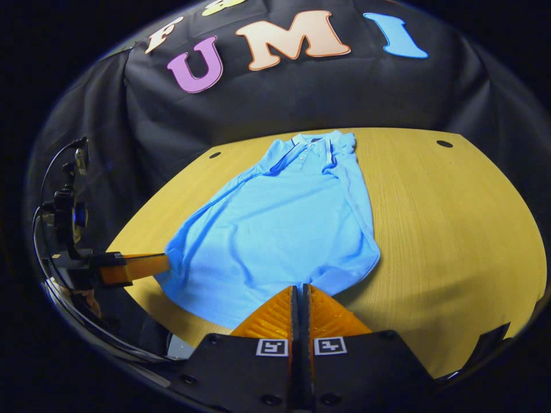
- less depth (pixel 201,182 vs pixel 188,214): pixel 188,214
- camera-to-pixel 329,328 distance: 8 cm
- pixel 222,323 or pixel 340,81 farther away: pixel 340,81
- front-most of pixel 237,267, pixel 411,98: pixel 237,267
